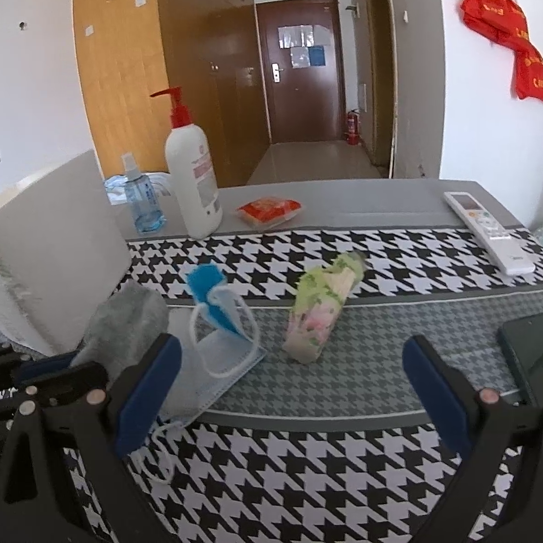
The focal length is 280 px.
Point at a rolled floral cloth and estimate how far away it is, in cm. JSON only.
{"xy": [319, 312], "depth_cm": 19.4}
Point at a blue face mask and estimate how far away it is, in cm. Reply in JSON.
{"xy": [222, 349], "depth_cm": 21.4}
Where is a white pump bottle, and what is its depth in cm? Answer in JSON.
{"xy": [192, 174], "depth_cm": 31.4}
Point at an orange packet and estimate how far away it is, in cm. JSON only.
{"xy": [270, 211], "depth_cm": 35.3}
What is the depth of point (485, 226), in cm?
29.0
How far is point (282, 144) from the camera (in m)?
3.64
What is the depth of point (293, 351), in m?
0.20
